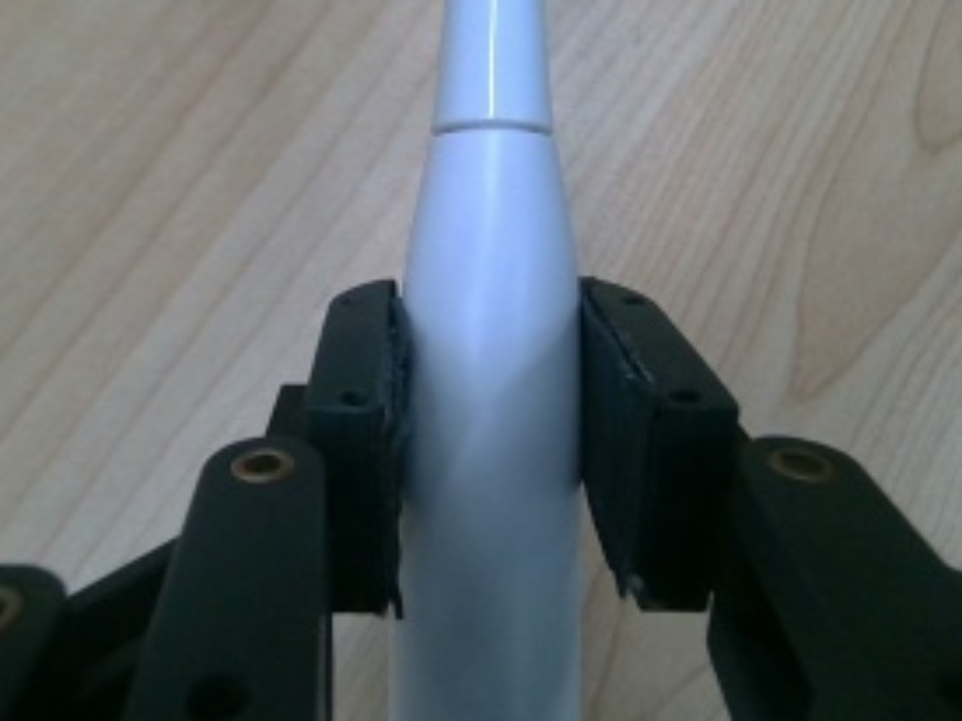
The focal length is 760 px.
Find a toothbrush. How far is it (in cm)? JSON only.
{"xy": [484, 638], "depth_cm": 8.8}
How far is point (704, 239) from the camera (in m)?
0.147
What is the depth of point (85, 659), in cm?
6.3
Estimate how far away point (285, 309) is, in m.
0.150
